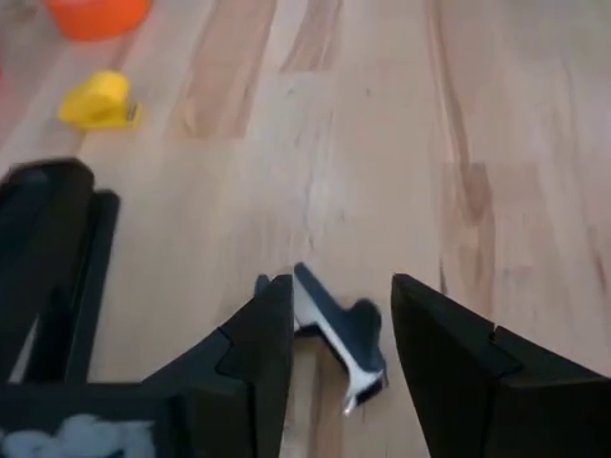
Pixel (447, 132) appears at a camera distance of 7.4 inches.
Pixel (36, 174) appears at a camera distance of 6.0 inches.
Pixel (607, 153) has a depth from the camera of 6.7 inches.
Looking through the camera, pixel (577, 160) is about 6.7 inches away.
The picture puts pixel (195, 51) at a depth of 9.8 inches.
